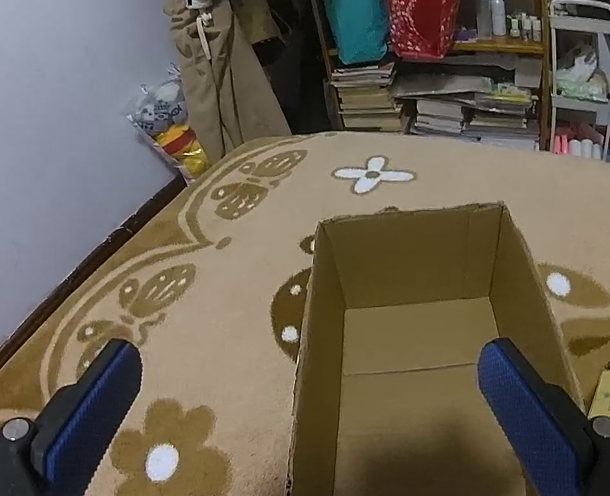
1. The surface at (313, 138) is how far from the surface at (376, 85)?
580 mm.
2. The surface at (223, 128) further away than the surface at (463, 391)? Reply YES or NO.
YES.
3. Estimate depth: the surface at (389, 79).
1107 mm.
